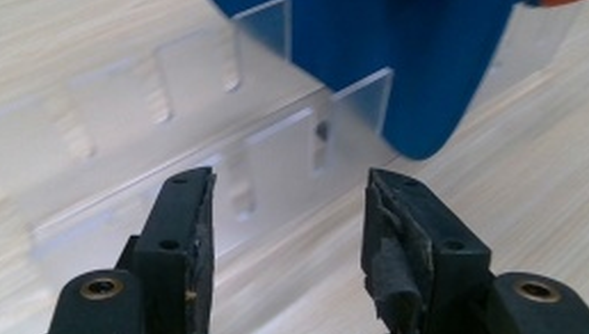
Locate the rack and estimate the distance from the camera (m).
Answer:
(165, 126), 0.223 m

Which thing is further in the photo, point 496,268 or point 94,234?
point 496,268

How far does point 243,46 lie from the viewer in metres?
0.227

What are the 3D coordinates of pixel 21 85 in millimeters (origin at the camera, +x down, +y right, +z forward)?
(-48, -160, 277)

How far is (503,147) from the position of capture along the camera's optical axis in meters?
0.267

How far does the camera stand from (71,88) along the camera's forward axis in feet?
0.590

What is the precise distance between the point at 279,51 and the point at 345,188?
7.4cm

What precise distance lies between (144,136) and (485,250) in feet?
0.565

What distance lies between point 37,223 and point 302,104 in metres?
0.147

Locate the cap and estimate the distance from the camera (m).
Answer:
(402, 24), 0.191 m

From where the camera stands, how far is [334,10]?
0.720 feet

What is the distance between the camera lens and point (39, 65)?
29.0 cm

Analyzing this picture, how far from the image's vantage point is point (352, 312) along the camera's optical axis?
0.654ft

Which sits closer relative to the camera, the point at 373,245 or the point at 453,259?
the point at 453,259

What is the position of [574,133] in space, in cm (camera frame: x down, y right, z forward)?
(-1.7, 14.7, 27.7)

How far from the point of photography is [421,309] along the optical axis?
8.1cm

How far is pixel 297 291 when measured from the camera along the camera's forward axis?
0.668 ft

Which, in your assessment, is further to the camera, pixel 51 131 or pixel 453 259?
pixel 51 131
